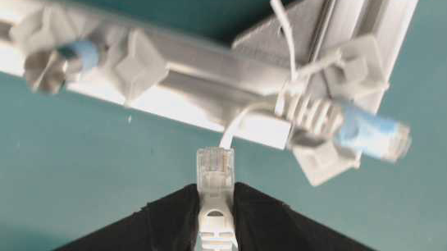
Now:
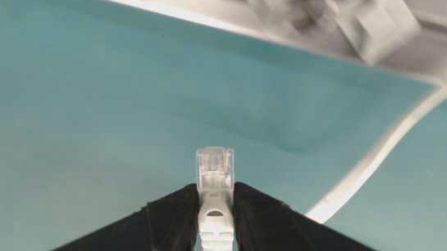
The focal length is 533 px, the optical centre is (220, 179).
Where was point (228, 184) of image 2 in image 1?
moved
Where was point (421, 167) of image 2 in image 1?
[12, 138]
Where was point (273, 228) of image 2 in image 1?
on the gripper
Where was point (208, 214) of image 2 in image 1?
moved
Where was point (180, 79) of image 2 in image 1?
out of view
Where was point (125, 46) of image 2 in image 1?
out of view
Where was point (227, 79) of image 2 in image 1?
out of view
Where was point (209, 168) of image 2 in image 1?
moved
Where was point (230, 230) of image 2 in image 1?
moved
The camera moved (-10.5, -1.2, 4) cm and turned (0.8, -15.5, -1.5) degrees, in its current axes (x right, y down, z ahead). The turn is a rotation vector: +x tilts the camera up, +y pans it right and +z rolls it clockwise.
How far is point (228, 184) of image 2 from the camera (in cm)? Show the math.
In image 1: it moved, so can't triangulate
Depth by eye ≈ 15.4 cm
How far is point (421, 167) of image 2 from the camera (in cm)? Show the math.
In image 1: (12, 138)
Lens distortion: small
Corrected for the turn = (12, 138) rotated by (-0.8, 15.5, 1.5) degrees = (167, 145)
Disparity in x = 167 − 421 = -254 px
Pixels from centre = 167 − 220 = -53 px
Depth = (focal length × move right − pixels from centre × move ahead) ÷ disparity = (533 × (-10.5) − (-53) × 4) ÷ (-254) = (-5596.5 − (-212)) ÷ (-254) = -5384.5 ÷ (-254) = 21.2 cm
